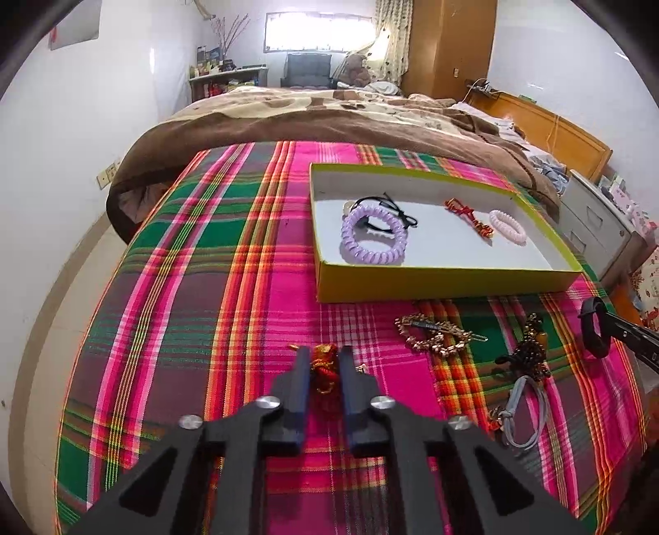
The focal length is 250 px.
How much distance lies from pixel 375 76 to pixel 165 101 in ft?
6.894

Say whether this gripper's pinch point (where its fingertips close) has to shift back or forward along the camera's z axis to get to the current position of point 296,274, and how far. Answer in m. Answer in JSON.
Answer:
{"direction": "forward", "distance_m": 0.044}

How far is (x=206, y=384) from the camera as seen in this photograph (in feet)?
0.388

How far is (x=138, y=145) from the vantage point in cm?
52.5

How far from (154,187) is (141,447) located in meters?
0.825

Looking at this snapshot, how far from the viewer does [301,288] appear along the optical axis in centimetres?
16.7

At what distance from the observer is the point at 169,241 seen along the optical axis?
189mm

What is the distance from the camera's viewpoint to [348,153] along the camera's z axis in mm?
340

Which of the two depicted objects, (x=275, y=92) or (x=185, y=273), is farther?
(x=275, y=92)

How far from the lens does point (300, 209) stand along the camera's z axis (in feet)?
0.755

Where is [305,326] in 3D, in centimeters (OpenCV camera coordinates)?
(-1.3, 2.3, 14.8)

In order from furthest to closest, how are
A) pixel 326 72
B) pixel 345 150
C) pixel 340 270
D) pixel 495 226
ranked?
1. pixel 326 72
2. pixel 345 150
3. pixel 495 226
4. pixel 340 270

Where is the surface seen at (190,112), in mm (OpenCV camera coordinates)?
(-489, -626, 644)

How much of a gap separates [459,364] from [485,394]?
0.091 feet

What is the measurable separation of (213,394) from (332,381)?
0.209ft

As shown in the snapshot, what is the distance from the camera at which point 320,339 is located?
5.66 inches

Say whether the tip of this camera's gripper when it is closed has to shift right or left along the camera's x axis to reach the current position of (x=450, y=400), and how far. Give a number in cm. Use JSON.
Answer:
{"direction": "right", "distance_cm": 7.1}

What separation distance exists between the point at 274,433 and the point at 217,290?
0.387 feet

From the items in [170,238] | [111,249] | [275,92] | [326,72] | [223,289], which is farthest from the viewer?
[326,72]

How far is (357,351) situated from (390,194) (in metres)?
0.188

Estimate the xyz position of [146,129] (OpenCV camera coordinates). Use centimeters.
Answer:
(-132.0, -115.9, 121.3)

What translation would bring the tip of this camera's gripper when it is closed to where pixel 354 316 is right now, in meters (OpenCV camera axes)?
(0.017, -0.017, 0.025)

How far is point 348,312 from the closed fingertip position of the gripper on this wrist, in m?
0.035

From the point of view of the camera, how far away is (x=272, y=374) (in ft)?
0.417

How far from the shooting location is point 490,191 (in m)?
0.260

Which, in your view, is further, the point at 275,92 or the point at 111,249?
the point at 275,92
